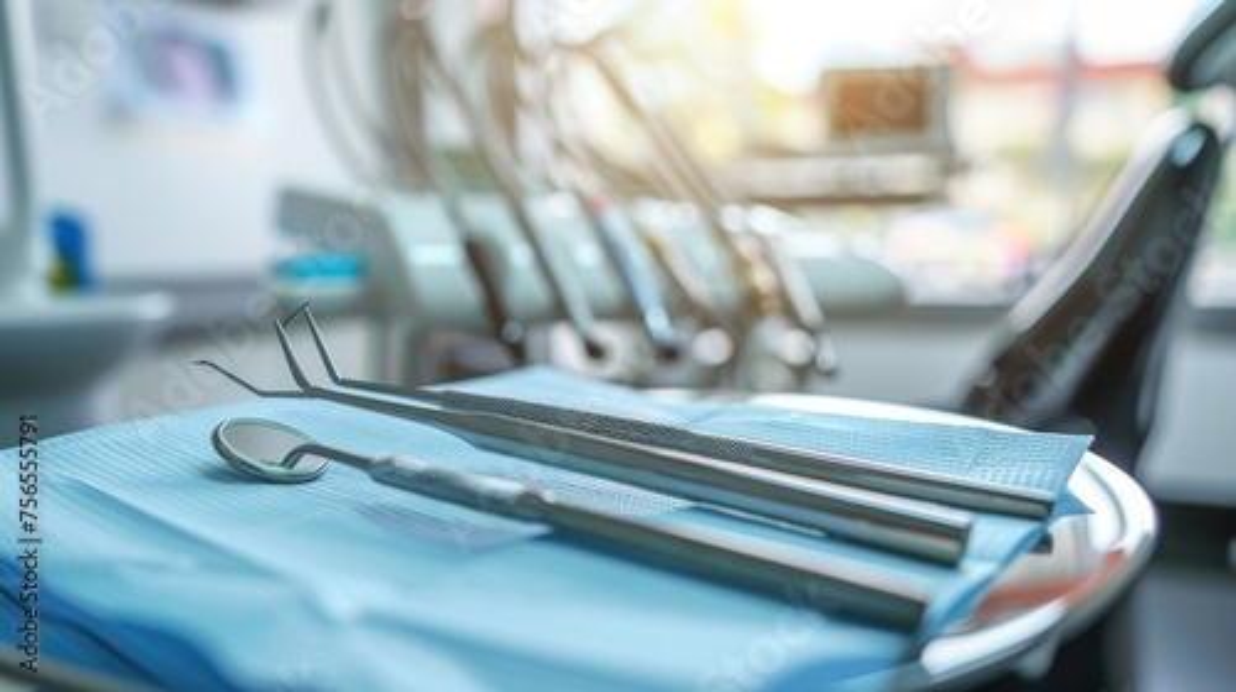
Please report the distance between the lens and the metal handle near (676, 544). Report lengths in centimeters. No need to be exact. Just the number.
20

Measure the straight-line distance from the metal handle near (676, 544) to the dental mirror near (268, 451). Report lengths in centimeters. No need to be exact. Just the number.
9

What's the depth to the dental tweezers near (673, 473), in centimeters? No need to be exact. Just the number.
23

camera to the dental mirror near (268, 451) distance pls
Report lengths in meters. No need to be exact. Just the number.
0.25

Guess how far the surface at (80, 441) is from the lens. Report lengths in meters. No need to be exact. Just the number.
0.25

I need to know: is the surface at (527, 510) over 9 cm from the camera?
yes

